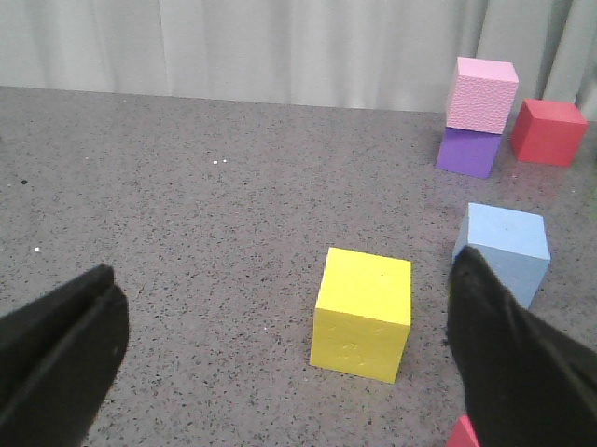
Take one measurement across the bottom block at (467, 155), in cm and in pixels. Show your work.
Real span ~ 5.3 cm
Opposite edges: (464, 173), (473, 131)
Span in the image = sqrt((473 - 464)**2 + (173 - 131)**2) = 43 px
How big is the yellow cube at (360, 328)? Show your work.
Real span ~ 8.3 cm
Opposite edges: (351, 373), (375, 255)
Span in the image = sqrt((375 - 351)**2 + (373 - 255)**2) = 120 px
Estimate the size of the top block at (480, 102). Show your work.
Real span ~ 7.9 cm
Opposite edges: (476, 131), (487, 61)
Span in the image = sqrt((487 - 476)**2 + (131 - 61)**2) = 71 px
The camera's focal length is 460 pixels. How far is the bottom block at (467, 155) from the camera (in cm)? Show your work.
Distance from the camera = focal length * real span / span in the image = 460 * 5.3 / 43 = 56.7 cm
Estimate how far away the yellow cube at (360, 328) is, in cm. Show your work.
Distance from the camera = focal length * real span / span in the image = 460 * 8.3 / 120 = 31.8 cm
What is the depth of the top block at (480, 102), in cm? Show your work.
Distance from the camera = focal length * real span / span in the image = 460 * 7.9 / 71 = 51.2 cm
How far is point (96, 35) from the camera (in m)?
0.658
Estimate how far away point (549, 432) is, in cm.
7.0
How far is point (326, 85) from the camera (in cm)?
68.0
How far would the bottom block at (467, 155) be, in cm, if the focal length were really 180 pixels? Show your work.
Distance from the camera = focal length * real span / span in the image = 180 * 5.3 / 43 = 22.2 cm
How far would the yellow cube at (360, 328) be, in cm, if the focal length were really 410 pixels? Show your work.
Distance from the camera = focal length * real span / span in the image = 410 * 8.3 / 120 = 28.4 cm
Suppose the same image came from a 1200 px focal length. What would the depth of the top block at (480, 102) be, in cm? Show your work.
Distance from the camera = focal length * real span / span in the image = 1200 * 7.9 / 71 = 133.5 cm
